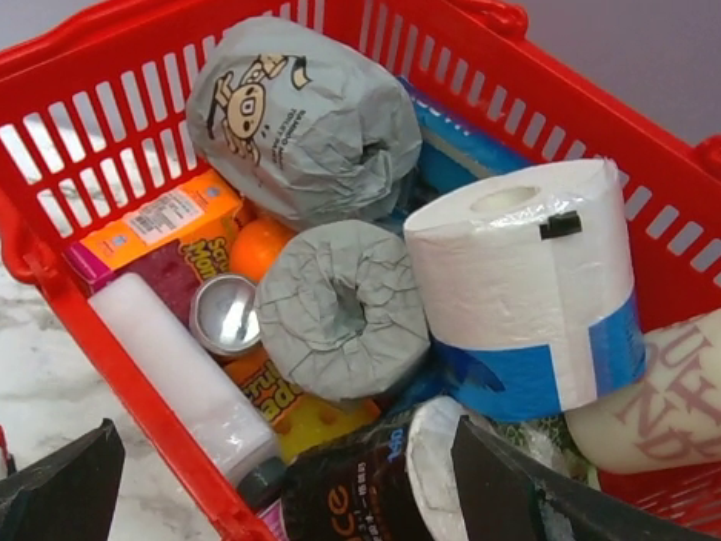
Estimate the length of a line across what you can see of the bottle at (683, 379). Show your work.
True size ≈ 7.3 cm
Opposite edges: (676, 324), (695, 463)
Size in pixels = √((695 - 676)² + (463 - 324)²) = 140 px
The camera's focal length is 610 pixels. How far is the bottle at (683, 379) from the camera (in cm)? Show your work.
Distance = focal length · true size / size in pixels = 610 · 7.3 / 140 = 31.8 cm
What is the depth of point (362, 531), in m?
0.31
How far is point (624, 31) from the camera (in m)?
0.42
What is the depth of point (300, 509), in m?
0.35
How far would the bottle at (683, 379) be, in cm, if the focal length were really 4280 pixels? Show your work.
Distance = focal length · true size / size in pixels = 4280 · 7.3 / 140 = 223.2 cm
